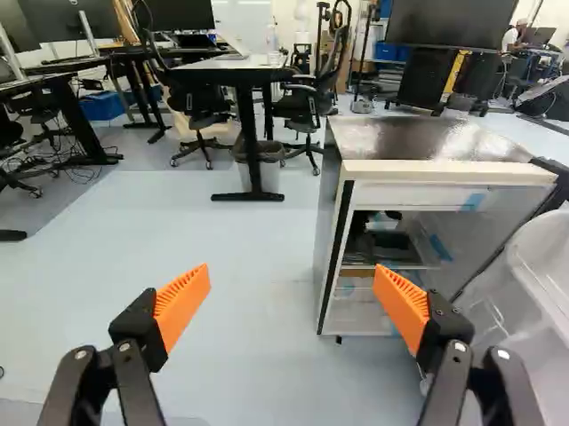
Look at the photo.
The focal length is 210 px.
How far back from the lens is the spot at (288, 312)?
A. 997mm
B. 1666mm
A
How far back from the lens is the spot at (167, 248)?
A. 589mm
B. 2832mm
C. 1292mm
C
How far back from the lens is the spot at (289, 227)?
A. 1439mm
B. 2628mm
A
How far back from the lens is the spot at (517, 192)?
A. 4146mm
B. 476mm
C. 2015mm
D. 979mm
B
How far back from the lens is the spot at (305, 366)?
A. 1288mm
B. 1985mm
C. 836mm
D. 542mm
C
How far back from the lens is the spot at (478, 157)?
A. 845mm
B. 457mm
B
